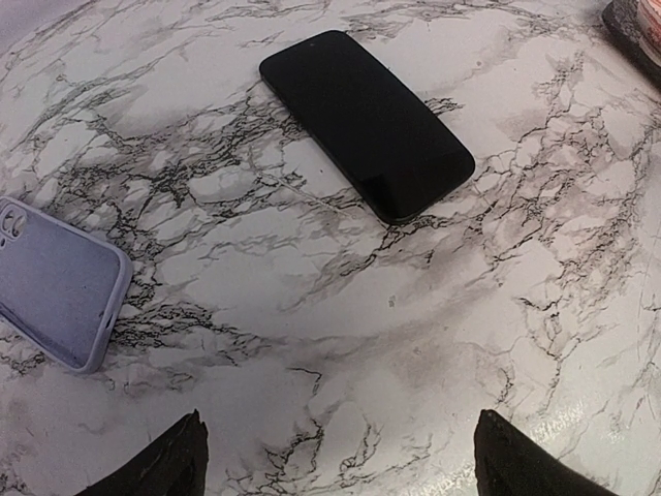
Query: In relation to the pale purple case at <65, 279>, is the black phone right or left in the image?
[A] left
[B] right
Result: B
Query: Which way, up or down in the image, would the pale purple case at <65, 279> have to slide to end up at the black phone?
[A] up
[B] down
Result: A
